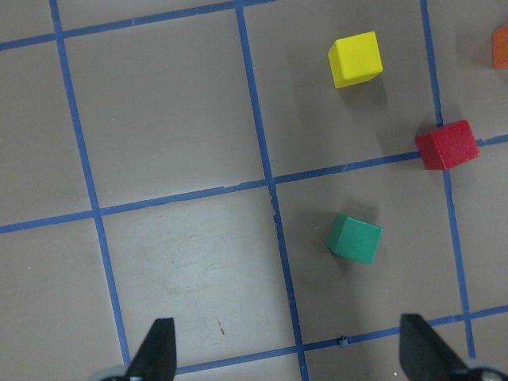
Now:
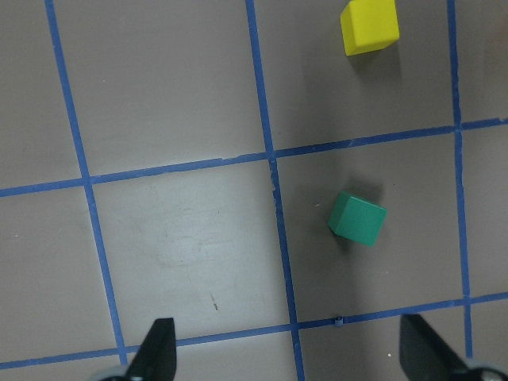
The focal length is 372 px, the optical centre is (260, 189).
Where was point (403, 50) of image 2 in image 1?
[387, 81]
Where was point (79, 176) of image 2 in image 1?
[90, 208]
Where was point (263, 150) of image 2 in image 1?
[263, 177]
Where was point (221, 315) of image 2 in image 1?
[228, 340]
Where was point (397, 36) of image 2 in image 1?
[381, 69]
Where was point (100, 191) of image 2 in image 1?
[109, 222]
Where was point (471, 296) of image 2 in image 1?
[470, 311]
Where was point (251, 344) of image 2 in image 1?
[258, 367]
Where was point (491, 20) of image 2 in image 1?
[466, 51]
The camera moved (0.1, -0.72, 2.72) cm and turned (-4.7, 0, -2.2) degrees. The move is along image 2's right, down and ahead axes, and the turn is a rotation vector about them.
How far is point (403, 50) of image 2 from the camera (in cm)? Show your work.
Same point in image 1: (387, 81)
Lens distortion: small
With the camera's turn undone = (387, 81) rotated by (4.7, 0, 2.2) degrees = (395, 52)
Disparity in x = 395 - 403 = -8 px, too small to triangulate
Depth by eye ≈ 45.2 cm
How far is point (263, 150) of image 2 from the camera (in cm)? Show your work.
Same point in image 1: (263, 177)
Lens distortion: small
With the camera's turn undone = (263, 177) rotated by (4.7, 0, 2.2) degrees = (264, 146)
Disparity in y = 146 - 150 = -4 px, too small to triangulate
Depth by eye ≈ 47.4 cm
